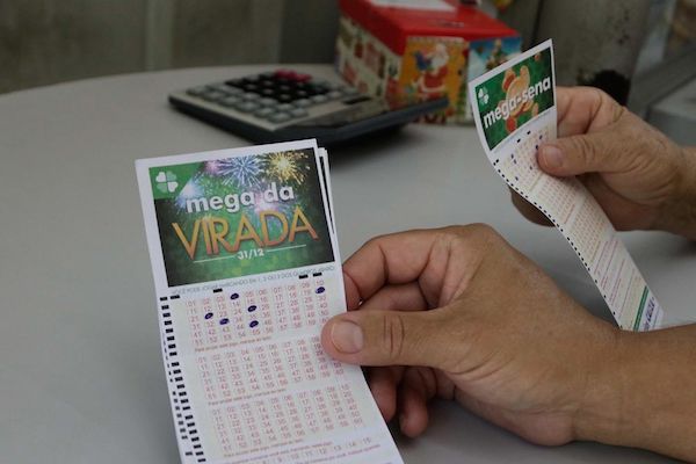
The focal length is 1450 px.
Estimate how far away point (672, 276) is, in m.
0.848
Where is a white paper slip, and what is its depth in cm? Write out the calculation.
Location: (557, 198)
Edge pixels: (494, 69), (643, 328)
Apparent size = sqrt((643 - 494)^2 + (328 - 69)^2) = 299 px
Physical size: about 15.9 cm
Depth = focal length * physical size / apparent size = 1450 * 15.9 / 299 = 77.1 cm
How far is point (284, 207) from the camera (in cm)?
67.5
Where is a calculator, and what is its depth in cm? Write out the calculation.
Location: (295, 107)
Edge pixels: (169, 100), (446, 107)
Apparent size = sqrt((446 - 169)^2 + (107 - 100)^2) = 277 px
Physical size: about 18.6 cm
Depth = focal length * physical size / apparent size = 1450 * 18.6 / 277 = 97.4 cm
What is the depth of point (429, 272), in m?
0.713
